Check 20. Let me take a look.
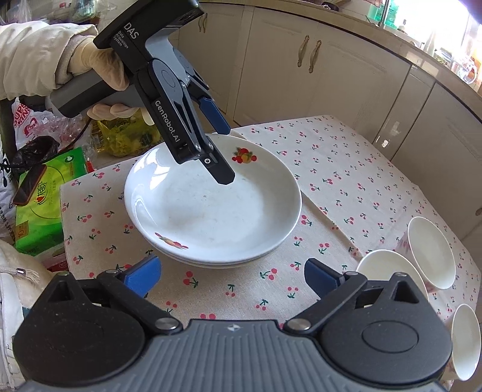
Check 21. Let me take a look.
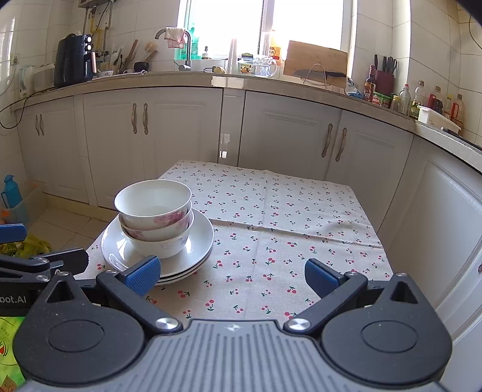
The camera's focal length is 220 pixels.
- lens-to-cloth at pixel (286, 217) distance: 47.3 centimetres
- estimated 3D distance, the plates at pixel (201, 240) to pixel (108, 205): 107.6 centimetres
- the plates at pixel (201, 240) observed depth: 34.7 centimetres
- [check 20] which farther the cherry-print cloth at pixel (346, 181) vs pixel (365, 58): pixel (365, 58)
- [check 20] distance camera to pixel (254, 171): 26.1 centimetres
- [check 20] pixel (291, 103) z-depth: 86.2 centimetres
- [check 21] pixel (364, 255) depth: 37.4 centimetres
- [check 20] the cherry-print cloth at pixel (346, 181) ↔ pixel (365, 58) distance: 52.3 centimetres
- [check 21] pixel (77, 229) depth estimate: 115.7 centimetres
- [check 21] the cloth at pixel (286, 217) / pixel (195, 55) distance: 122.6 centimetres
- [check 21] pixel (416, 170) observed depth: 69.2 centimetres
